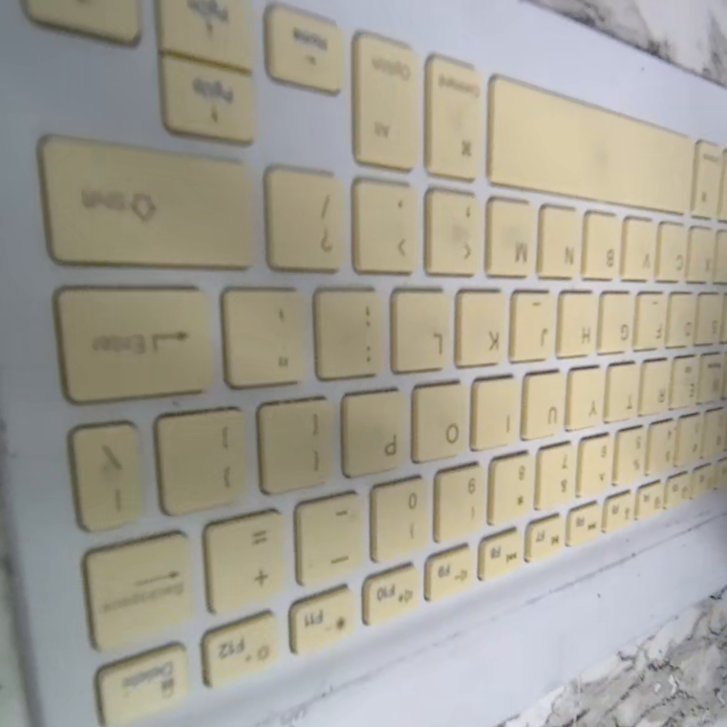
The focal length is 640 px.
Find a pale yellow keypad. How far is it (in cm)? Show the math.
Position in the image: (135, 576)
Endpoints: (87, 603), (190, 581)
Apparent size = √((190 - 87)² + (603 - 581)²) = 105 px
Real size ≈ 1.5 cm
Depth = focal length × real size / apparent size = 640 × 1.5 / 105 = 9.1 cm
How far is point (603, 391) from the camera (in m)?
0.163
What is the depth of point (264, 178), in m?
0.098
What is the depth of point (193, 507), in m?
0.099
